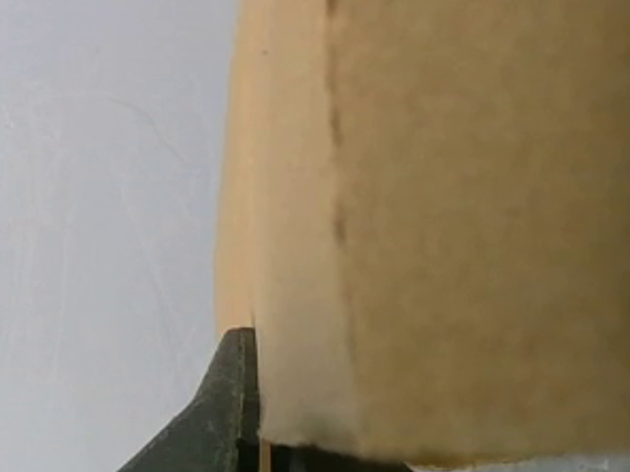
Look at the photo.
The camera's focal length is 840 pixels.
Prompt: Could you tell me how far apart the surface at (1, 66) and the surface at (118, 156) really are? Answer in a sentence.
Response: Measured in 3D, the distance from the surface at (1, 66) to the surface at (118, 156) is 0.126 metres.

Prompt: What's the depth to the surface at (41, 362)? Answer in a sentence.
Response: In camera coordinates, the surface at (41, 362) has a depth of 0.671 metres.

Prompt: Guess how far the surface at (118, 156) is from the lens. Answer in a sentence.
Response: The surface at (118, 156) has a depth from the camera of 0.704 metres.

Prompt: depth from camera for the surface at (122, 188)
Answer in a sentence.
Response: The surface at (122, 188) sits 0.702 metres from the camera.

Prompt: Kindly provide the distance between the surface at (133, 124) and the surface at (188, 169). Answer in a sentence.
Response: From the surface at (133, 124) to the surface at (188, 169) it is 0.061 metres.

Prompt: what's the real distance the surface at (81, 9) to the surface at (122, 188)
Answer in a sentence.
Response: The distance from the surface at (81, 9) to the surface at (122, 188) is 0.162 metres.

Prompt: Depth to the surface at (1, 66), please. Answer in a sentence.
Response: The picture puts the surface at (1, 66) at a depth of 0.699 metres.

